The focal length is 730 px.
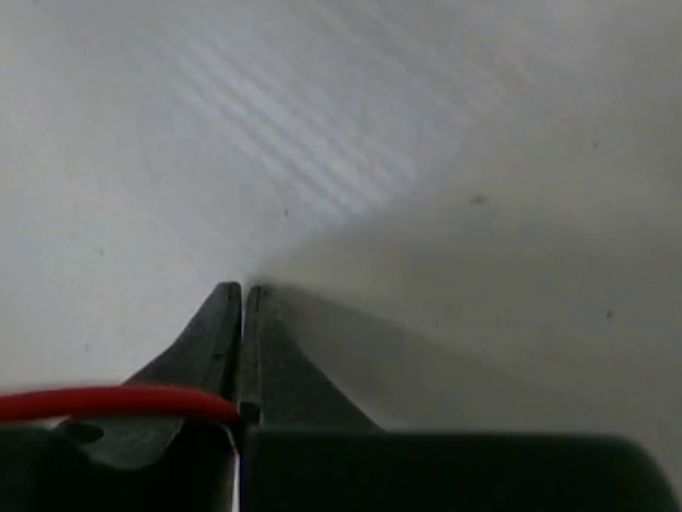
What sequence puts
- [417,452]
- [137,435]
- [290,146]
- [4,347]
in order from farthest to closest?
1. [4,347]
2. [290,146]
3. [137,435]
4. [417,452]

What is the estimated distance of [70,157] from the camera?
162 mm

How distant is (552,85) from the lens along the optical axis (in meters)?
0.115

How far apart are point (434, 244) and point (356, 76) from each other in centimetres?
3.3

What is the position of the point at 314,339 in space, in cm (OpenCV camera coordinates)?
(-0.6, 1.7, 14.9)

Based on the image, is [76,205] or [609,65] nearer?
[609,65]

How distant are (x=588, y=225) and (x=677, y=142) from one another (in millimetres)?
18

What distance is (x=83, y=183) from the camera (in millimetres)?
163

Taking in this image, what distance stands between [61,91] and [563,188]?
10.9 centimetres

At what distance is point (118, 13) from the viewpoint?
5.69 inches

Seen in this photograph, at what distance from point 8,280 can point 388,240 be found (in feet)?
0.354

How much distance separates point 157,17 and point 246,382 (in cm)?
8.2

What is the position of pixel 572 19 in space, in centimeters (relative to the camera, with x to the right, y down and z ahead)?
(3.5, -3.6, 11.1)

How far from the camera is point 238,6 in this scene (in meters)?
0.133

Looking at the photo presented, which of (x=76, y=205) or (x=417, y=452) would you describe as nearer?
(x=417, y=452)

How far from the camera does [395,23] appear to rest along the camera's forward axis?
0.400ft

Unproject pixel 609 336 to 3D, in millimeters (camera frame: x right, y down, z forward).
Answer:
(44, 13, 124)

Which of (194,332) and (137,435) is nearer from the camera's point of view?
(137,435)

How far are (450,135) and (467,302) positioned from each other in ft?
0.099

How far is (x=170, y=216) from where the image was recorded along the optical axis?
0.508ft

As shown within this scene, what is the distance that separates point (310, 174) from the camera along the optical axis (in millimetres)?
138

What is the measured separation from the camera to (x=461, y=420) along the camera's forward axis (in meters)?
0.141

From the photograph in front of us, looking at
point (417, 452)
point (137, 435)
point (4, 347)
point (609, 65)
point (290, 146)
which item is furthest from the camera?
point (4, 347)
